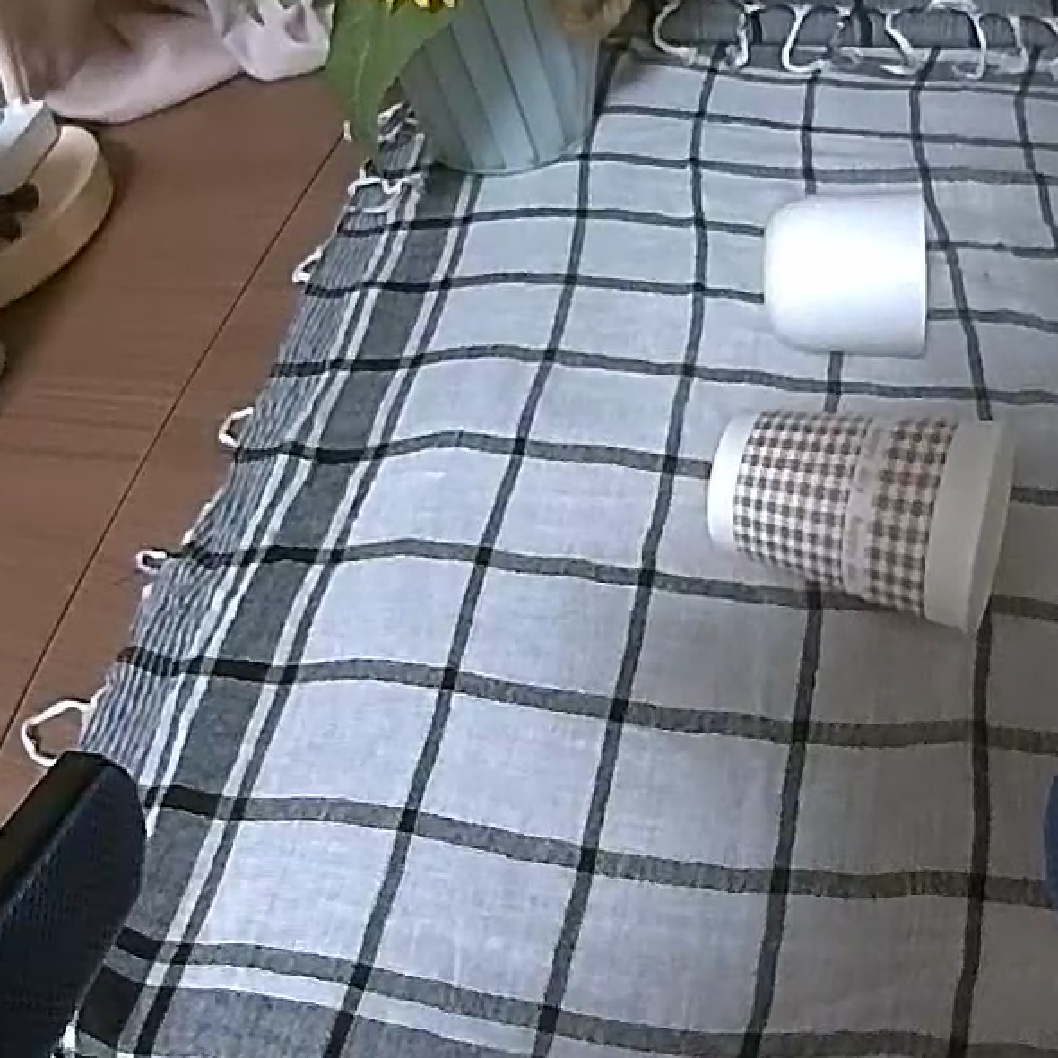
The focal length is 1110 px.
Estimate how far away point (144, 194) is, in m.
0.636
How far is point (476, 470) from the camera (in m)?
0.437
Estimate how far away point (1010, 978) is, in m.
0.278
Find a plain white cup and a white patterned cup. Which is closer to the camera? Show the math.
Plain white cup: at (840, 255), depth ≈ 41.9 cm
White patterned cup: at (870, 504), depth ≈ 33.5 cm
Depths: 33.5 < 41.9
Answer: white patterned cup
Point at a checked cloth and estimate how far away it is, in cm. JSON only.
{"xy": [590, 870], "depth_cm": 32.0}
